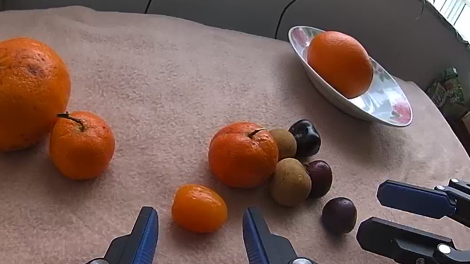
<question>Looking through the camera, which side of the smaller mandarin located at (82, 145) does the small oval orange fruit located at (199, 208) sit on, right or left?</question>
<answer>Right.</answer>
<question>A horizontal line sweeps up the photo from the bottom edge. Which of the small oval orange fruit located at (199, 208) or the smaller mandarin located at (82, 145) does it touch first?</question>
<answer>The small oval orange fruit.</answer>
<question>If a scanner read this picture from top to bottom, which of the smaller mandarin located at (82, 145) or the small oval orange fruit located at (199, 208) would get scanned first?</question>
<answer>The smaller mandarin.</answer>
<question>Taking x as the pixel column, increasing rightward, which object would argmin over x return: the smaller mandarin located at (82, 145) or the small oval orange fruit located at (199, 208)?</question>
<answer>The smaller mandarin.</answer>
